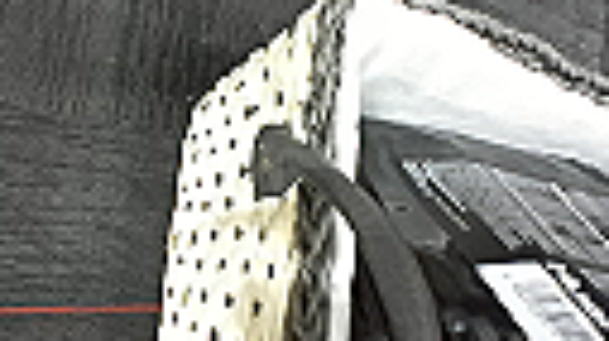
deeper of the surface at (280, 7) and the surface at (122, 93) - The surface at (280, 7)
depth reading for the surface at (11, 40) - 409 millimetres
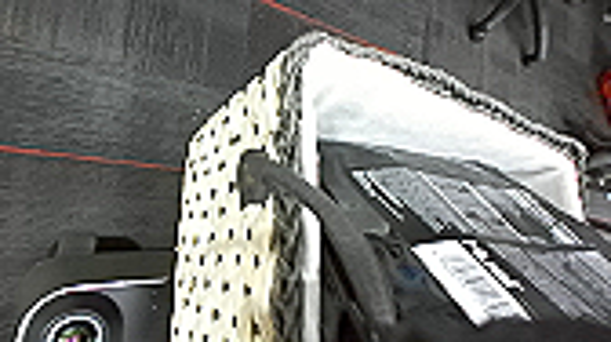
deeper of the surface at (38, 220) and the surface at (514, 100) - The surface at (514, 100)
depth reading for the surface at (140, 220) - 665 millimetres
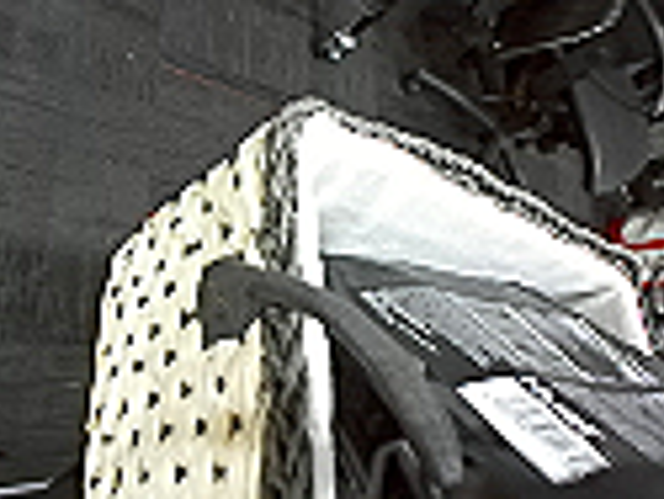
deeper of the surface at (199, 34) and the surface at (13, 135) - The surface at (199, 34)
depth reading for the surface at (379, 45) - 1480 millimetres
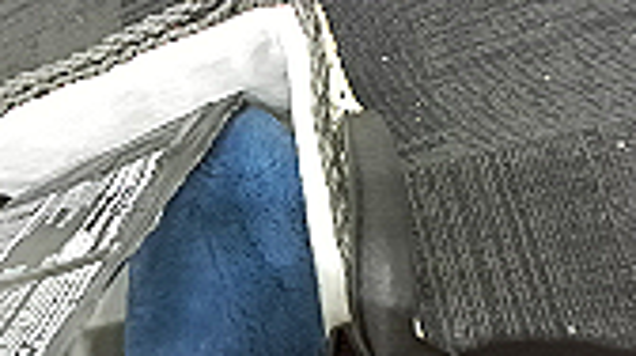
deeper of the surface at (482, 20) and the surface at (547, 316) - The surface at (482, 20)
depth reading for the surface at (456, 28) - 295 millimetres
